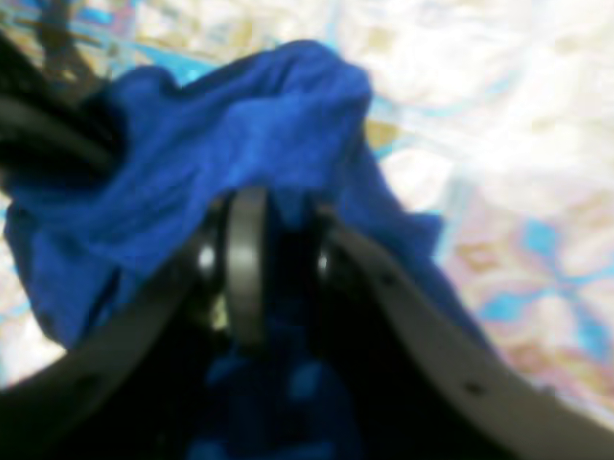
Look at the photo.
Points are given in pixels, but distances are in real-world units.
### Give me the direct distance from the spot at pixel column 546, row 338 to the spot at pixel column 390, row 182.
approximately 8.7cm

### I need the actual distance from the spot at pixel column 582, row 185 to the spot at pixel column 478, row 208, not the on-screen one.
approximately 3.8cm

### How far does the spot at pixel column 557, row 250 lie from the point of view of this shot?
approximately 16.4cm

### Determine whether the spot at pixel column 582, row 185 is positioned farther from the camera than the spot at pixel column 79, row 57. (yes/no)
no

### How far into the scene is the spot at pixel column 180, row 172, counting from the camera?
approximately 15.8cm

